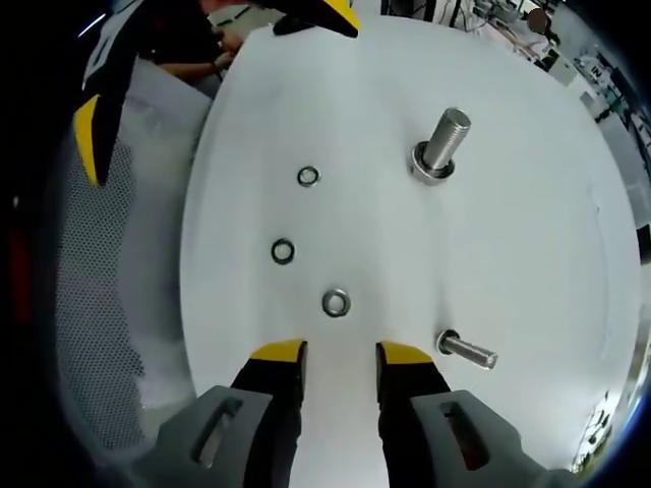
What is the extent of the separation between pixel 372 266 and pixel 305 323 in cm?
6.1

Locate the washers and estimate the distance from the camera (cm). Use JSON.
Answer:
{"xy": [336, 302], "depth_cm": 14.5}

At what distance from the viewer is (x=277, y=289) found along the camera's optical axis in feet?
0.490

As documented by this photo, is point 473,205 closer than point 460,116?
No

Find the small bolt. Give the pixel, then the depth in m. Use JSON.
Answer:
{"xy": [466, 351], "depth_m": 0.098}

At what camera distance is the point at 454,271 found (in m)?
0.143

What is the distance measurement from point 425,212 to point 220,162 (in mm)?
190

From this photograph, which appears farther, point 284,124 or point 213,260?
point 284,124

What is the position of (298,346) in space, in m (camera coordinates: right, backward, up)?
(-0.017, -0.094, -0.046)

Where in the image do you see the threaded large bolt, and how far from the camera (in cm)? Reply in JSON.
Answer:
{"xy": [439, 144], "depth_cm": 11.8}

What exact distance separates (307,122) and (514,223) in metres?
0.215

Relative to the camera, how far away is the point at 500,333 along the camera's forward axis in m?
0.129

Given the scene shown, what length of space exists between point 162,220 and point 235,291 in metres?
0.115

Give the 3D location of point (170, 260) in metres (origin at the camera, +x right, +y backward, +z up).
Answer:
(-0.162, -0.169, -0.012)

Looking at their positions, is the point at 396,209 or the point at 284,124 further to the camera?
the point at 284,124

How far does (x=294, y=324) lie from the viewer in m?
0.144

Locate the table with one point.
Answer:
[529, 254]

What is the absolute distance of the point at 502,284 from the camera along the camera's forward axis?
13.7 cm

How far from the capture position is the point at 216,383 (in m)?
0.137

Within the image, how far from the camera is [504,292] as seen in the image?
136mm

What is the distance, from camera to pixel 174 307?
0.167 meters
